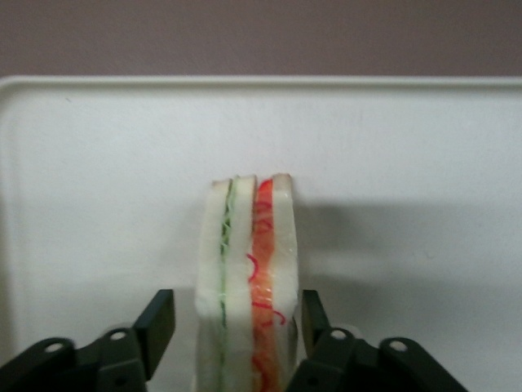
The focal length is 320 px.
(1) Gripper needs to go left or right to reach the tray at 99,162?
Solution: Left.
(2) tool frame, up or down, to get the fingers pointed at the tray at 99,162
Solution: Up.
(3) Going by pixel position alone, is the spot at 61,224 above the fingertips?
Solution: Yes.
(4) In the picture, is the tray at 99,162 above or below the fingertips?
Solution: Above.
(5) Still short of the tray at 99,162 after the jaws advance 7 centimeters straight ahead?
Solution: No.
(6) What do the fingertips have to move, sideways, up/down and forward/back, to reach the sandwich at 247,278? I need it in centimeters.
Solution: Right 0.5 centimeters / up 2.0 centimeters / back 1.8 centimeters.
